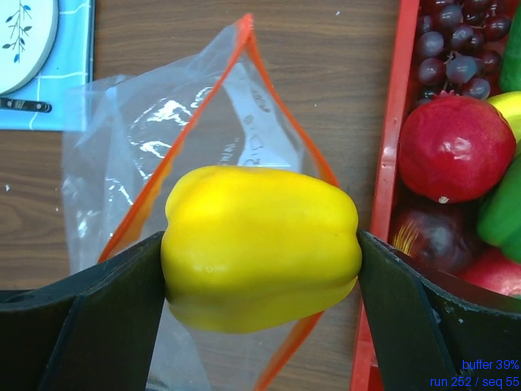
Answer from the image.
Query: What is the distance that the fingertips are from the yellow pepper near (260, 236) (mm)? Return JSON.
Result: {"estimate_mm": 35}
